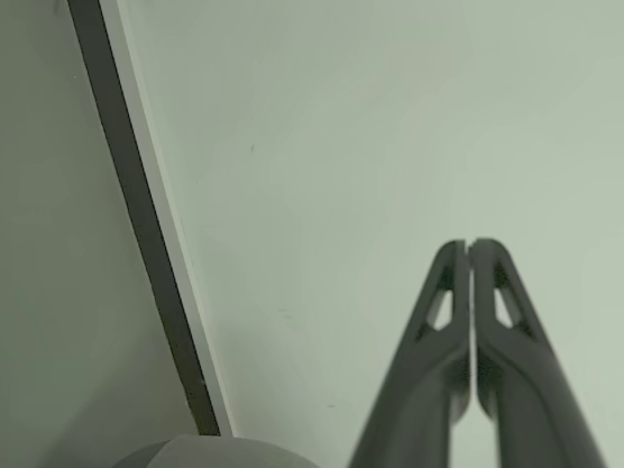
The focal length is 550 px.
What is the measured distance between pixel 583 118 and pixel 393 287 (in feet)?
1.247

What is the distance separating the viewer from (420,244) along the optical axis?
796 mm

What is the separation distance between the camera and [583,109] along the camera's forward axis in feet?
2.090

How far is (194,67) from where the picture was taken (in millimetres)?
756

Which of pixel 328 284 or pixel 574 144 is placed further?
pixel 328 284

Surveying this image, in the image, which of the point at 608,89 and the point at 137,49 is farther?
the point at 137,49

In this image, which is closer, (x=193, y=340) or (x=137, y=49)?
(x=137, y=49)

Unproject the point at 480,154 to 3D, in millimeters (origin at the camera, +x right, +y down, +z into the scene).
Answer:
(223, -107, 705)

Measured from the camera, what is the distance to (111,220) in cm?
86.1

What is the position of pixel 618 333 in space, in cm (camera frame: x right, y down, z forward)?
(47.8, 16.2, 78.4)

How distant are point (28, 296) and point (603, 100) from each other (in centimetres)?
72.9

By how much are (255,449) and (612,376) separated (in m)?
0.564

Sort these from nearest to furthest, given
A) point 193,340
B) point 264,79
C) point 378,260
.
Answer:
point 264,79, point 378,260, point 193,340

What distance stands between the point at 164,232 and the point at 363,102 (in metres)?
0.362

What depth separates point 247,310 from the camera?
37.06 inches

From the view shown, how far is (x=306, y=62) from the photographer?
711mm

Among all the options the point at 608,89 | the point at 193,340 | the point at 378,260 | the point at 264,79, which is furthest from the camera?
the point at 193,340

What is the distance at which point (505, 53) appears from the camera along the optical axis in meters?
0.633

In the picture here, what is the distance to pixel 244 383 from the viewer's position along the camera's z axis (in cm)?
102.7

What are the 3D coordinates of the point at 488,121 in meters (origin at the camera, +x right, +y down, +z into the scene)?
(0.227, -0.147, 0.680)

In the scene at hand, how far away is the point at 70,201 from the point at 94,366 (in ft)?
0.756

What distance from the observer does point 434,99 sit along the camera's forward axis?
68.7cm

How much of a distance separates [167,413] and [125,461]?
0.687 ft
